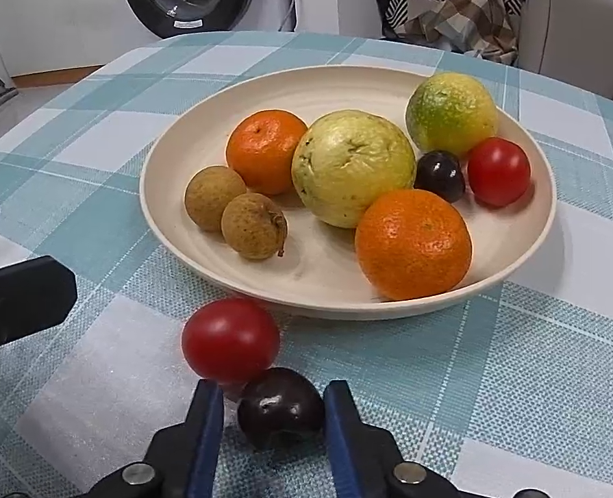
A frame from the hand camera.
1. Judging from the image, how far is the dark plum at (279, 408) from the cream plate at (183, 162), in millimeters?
The distance is about 153 mm.
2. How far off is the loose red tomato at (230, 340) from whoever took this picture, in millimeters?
About 123 mm.
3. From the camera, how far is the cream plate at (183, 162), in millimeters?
Roughly 217 mm.
